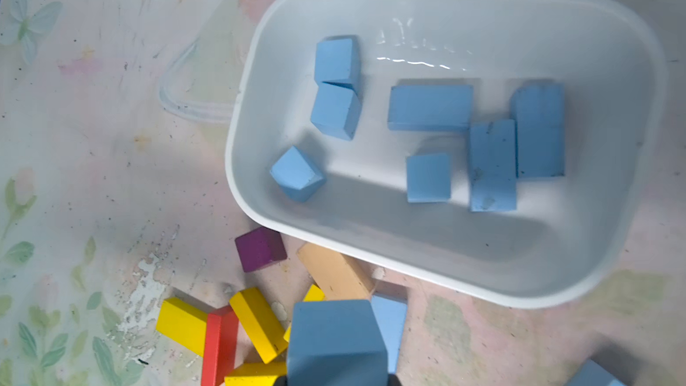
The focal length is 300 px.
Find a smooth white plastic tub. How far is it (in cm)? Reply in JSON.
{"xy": [237, 137], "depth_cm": 22.0}
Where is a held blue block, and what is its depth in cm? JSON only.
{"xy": [336, 369], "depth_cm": 7.8}
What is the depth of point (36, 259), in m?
0.362
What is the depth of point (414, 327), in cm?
23.9
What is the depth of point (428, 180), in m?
0.211
